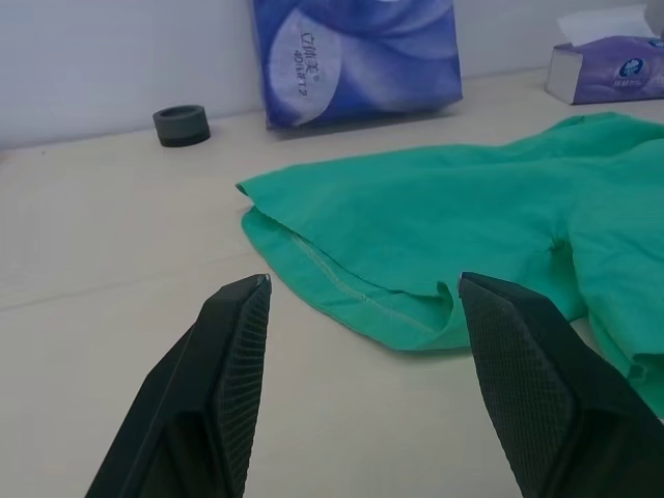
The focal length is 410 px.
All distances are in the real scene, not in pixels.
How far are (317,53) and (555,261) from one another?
35.8cm

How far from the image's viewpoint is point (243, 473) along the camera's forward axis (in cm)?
7.4

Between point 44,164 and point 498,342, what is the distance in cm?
56.0

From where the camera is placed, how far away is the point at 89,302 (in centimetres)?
24.1

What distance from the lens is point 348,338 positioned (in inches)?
7.89

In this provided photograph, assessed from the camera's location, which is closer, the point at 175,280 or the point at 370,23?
the point at 175,280

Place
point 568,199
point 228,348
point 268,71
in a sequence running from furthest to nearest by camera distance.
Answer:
point 268,71 → point 568,199 → point 228,348

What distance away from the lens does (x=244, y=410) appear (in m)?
0.074

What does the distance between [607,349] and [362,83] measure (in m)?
0.392

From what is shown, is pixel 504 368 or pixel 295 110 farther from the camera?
pixel 295 110

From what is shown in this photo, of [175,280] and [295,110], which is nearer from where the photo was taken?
[175,280]

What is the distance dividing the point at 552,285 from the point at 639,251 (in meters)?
0.051

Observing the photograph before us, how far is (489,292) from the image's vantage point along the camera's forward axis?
8.6 cm

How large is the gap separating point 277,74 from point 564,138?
30.3cm

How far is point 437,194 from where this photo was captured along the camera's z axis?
28.4cm

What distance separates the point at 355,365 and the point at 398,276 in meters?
0.071

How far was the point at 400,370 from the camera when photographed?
179mm

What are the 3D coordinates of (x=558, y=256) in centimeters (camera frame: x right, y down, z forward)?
(12.9, 0.3, 23.5)

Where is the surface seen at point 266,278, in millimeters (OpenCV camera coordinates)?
(-16, 6, 98)

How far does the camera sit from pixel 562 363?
0.207ft

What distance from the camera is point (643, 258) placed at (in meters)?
0.214

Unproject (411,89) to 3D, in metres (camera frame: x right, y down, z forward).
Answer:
(0.092, -0.193, 0.488)

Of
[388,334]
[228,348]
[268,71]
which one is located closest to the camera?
[228,348]
